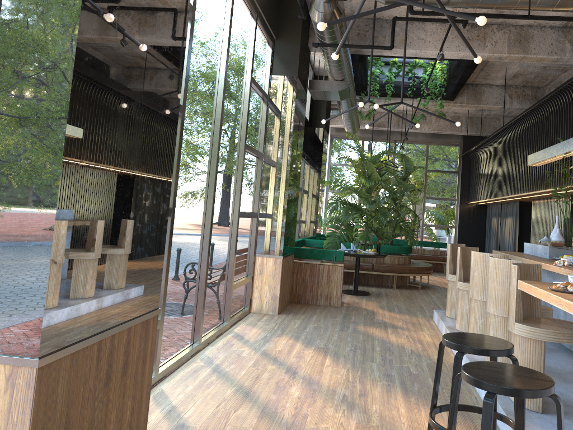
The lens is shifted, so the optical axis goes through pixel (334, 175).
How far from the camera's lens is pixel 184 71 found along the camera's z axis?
395 cm

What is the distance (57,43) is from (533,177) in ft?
27.2

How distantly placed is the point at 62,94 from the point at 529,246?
6.37 metres

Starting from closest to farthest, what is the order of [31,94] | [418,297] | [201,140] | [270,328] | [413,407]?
[31,94] → [413,407] → [201,140] → [270,328] → [418,297]

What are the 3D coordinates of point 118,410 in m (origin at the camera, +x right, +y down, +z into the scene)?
(-1.05, 1.15, 2.43)

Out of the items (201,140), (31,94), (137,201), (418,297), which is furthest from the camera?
(418,297)

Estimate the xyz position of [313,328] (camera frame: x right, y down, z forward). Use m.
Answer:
(-0.25, 1.86, 6.00)

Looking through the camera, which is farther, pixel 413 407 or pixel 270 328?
pixel 270 328

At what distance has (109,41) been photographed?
6.99 ft

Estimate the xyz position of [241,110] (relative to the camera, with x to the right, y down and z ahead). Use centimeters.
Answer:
(-108, -76, 582)

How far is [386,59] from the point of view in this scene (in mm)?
11043

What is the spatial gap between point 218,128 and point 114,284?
2.76 metres

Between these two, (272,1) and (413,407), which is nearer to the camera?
(413,407)

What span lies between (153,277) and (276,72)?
4688mm

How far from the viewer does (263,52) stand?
6.71 metres

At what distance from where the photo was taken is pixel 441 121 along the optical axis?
14094mm

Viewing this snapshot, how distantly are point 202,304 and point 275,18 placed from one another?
3985 mm

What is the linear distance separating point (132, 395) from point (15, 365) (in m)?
0.90

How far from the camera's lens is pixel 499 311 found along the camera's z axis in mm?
4221

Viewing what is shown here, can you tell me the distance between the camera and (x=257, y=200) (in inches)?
266

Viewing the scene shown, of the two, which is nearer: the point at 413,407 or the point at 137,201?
the point at 137,201

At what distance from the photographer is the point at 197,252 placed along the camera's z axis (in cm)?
466

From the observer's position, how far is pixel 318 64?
33.4ft
